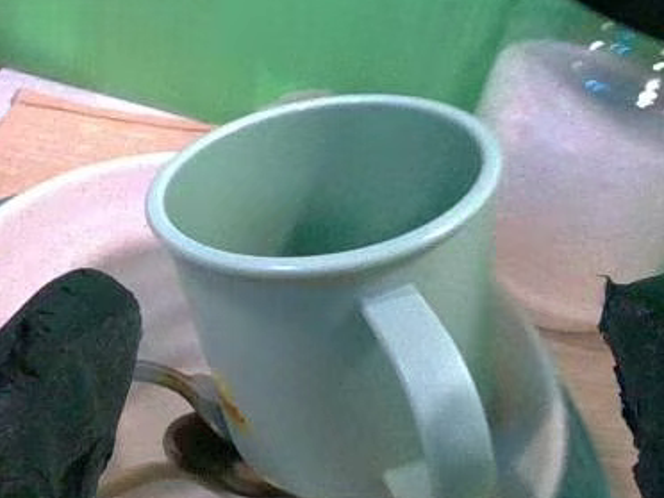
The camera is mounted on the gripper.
Question: What's the range from the camera to pixel [241, 186]?
Answer: 201mm

Question: Could you estimate how far pixel [197, 309] is from the camera?
Answer: 162mm

Question: Along the camera's viewing axis, how much farther is pixel [52, 188] than the cup at pixel [325, 282]?
Answer: 71mm

Question: Estimate depth: pixel [416, 407].
Answer: 131mm

